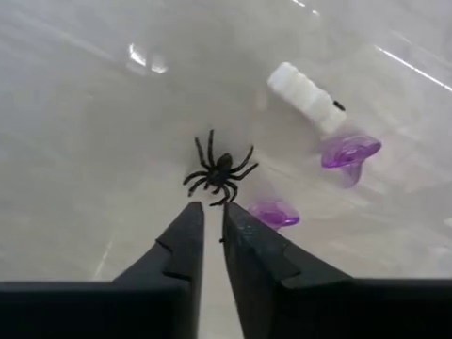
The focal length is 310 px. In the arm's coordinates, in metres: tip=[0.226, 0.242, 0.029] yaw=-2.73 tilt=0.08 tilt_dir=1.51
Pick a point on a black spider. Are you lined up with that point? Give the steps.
Black spider: pixel (219, 176)
Going straight down, the gripper lands at: (216, 180)
Offset right in the image ≈ 0.002 m
Offset up in the image ≈ 0.002 m
Image right, in the arm's axes = (cos(yaw), sin(yaw)) = (cos(-2.73), sin(-2.73)) = (-0.916, -0.400)
Image up, in the arm's axes = (-sin(yaw), cos(yaw)) = (0.400, -0.916)
Move = offset right · image right + offset up · image up = 0.002 · (-0.916, -0.400) + 0.002 · (0.400, -0.916) = (-0.001, -0.003) m
New position = tip + move = (0.226, 0.242) + (-0.001, -0.003) = (0.225, 0.239) m
Distance to move = √((-0.001)² + (-0.003)²) = 0.003 m
Lined up (within 0.02 m)? 0.003 < 0.02, so yes
